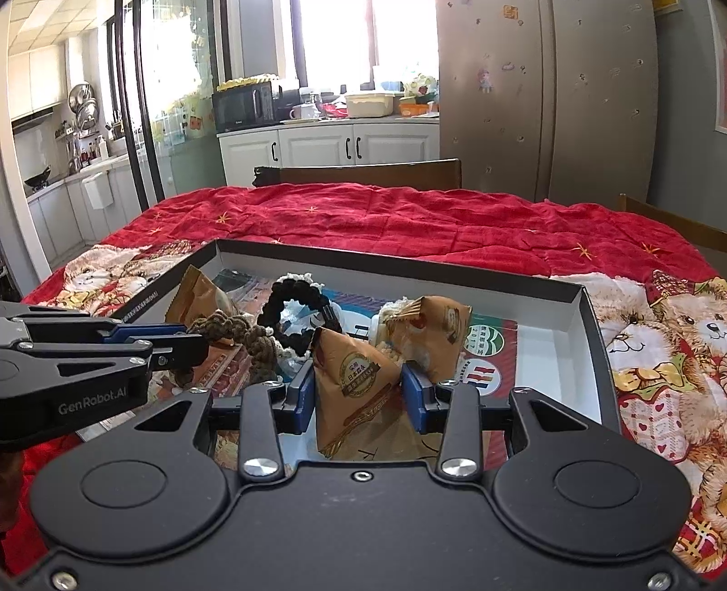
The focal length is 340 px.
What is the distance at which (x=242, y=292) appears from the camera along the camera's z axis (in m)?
0.28

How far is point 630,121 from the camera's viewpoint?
865mm

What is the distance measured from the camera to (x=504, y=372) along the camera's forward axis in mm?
188

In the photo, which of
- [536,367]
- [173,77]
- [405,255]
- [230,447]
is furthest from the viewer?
[173,77]

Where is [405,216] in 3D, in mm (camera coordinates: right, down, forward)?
(53, -88, 415)

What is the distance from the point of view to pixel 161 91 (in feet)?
4.81

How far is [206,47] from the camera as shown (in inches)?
65.57

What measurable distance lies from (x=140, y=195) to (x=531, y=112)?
75.67 inches

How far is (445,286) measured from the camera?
0.781 ft

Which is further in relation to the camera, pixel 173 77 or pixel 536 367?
pixel 173 77

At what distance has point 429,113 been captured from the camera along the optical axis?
1.56 m

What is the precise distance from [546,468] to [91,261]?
0.56 metres

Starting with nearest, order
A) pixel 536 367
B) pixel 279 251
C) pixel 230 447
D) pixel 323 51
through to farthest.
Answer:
pixel 230 447, pixel 536 367, pixel 279 251, pixel 323 51

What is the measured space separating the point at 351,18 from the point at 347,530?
2.36 metres

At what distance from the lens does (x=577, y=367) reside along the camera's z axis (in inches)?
6.85

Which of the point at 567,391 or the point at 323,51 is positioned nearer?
the point at 567,391

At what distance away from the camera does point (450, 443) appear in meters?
0.07

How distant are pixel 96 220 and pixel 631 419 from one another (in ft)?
11.64

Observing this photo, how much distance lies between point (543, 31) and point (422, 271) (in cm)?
123.4

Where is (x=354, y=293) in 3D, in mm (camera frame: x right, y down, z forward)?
(-6, 5, 264)

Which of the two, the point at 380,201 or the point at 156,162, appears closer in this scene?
the point at 380,201

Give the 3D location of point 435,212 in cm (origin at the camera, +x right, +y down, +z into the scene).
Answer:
(9.4, -9.4, 42.1)

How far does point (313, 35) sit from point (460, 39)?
51.87 inches
